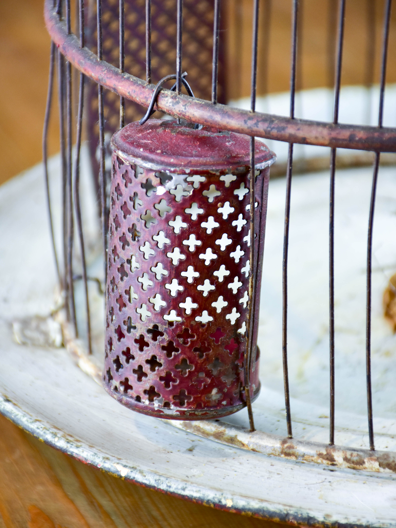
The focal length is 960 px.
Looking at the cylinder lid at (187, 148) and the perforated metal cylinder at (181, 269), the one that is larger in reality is the perforated metal cylinder.
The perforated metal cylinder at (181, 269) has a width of 5.6 cm.
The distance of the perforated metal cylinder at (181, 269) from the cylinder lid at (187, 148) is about 4.4 cm.
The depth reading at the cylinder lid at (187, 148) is 33.8 cm.
